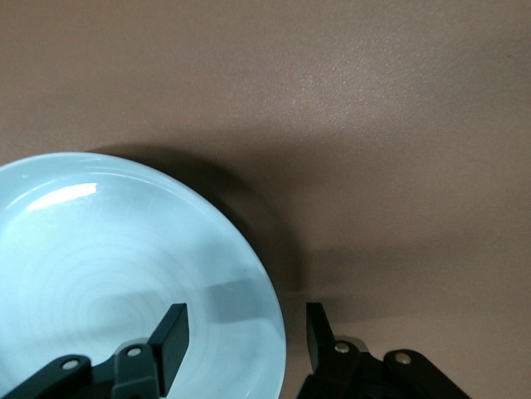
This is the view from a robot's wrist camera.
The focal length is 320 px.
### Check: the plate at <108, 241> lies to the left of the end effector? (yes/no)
yes

